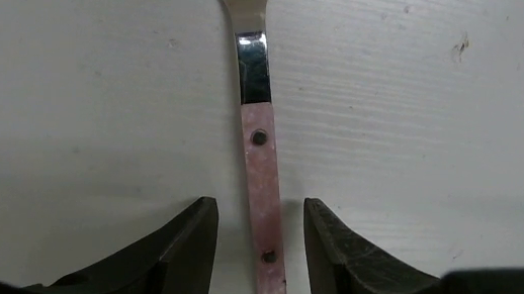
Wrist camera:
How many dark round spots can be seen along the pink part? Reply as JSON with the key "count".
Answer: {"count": 2}
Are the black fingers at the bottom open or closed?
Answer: open
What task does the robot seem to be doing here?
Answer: picking up a utensil
